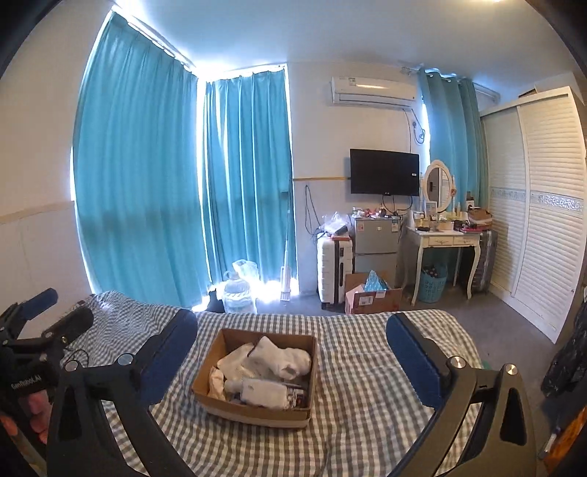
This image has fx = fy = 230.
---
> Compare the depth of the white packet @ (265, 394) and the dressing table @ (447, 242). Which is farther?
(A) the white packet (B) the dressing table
B
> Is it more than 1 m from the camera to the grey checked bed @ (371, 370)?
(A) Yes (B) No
B
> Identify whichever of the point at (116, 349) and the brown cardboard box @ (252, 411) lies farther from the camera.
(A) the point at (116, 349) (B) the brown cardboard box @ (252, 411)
A
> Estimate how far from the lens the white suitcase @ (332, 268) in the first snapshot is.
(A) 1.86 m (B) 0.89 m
A
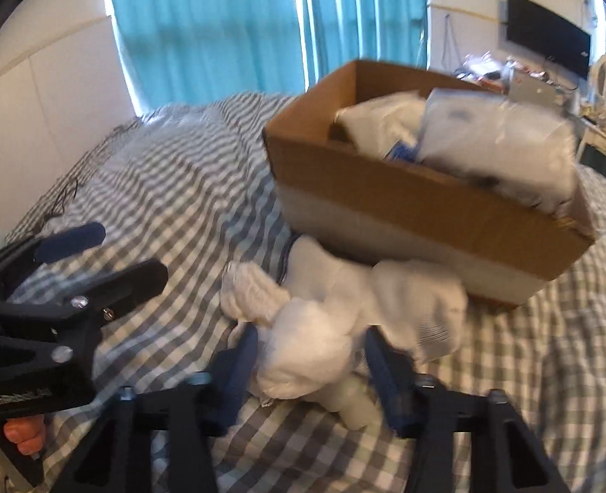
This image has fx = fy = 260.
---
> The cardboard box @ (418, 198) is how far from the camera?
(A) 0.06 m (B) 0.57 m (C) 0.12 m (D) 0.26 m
C
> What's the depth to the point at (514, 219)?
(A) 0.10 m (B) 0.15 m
A
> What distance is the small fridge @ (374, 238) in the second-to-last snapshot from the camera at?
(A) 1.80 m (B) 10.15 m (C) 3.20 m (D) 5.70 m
A
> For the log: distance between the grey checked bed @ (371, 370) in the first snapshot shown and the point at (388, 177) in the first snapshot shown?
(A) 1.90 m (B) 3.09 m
A
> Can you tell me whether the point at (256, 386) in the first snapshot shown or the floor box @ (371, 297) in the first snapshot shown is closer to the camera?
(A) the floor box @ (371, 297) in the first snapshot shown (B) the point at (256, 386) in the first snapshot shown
B
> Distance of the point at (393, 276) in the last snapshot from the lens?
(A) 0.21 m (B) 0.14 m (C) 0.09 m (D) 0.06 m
B
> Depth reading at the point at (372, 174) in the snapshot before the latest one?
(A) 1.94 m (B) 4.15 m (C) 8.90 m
A
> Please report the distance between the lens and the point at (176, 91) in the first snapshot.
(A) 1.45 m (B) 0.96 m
A
